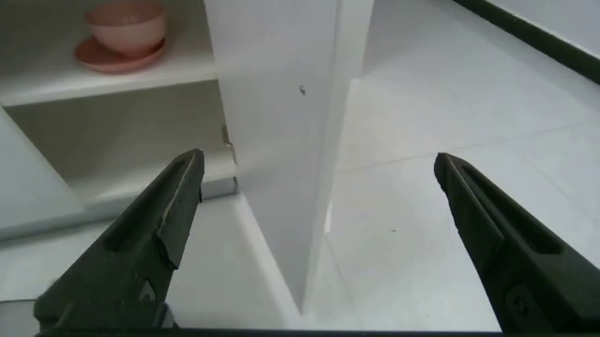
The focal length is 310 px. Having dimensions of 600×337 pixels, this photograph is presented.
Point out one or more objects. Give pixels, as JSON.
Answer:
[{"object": "bowl", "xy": [126, 22]}]

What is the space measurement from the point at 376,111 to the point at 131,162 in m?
0.845

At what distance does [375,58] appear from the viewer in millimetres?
1443

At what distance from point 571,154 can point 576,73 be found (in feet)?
2.018

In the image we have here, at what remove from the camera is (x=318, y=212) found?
14.83 inches

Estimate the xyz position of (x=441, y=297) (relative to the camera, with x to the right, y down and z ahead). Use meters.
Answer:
(0.328, 0.300, 0.711)

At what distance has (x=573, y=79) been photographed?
1.353m

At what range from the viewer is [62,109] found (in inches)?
35.76

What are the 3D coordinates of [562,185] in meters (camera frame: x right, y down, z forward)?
(0.817, 0.053, 0.947)

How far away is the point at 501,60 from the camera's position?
1449 millimetres

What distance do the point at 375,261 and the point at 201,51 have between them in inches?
24.52

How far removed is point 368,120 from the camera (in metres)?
1.136

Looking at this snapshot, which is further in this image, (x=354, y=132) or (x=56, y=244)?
(x=354, y=132)

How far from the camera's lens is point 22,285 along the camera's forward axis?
70.1cm

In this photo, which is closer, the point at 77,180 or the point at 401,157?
the point at 77,180

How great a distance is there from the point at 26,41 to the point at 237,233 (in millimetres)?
610

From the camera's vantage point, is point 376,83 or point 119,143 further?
point 376,83

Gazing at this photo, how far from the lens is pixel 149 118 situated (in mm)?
881
